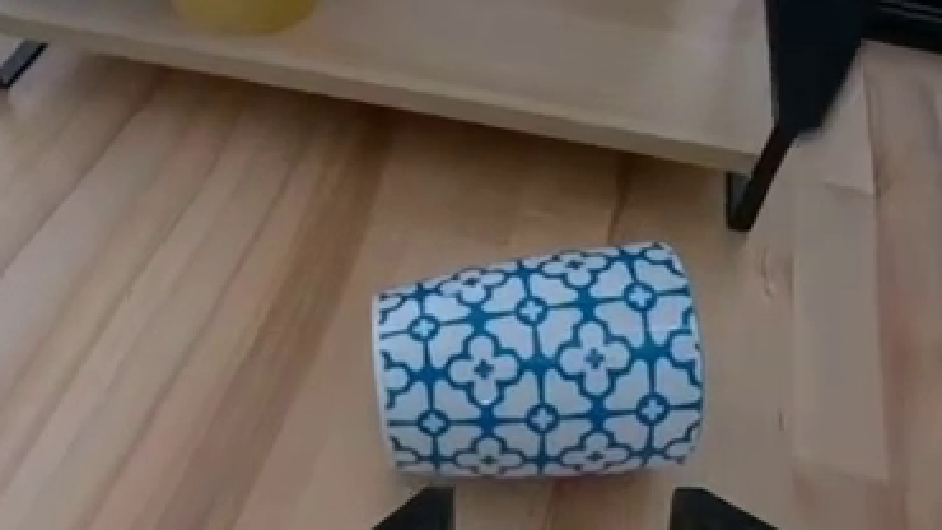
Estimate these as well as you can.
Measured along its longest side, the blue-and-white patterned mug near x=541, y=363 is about eleven centimetres.
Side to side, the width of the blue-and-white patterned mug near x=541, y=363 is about eight centimetres.
